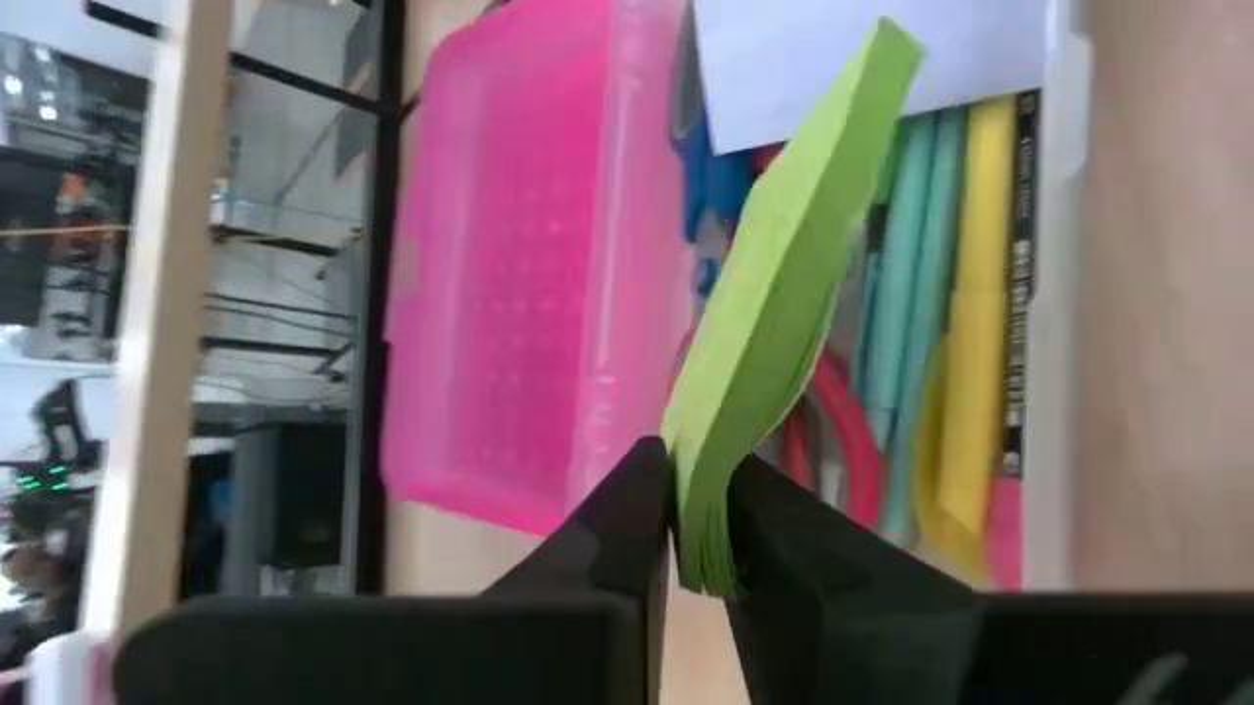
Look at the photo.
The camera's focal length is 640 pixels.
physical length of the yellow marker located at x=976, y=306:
96 millimeters
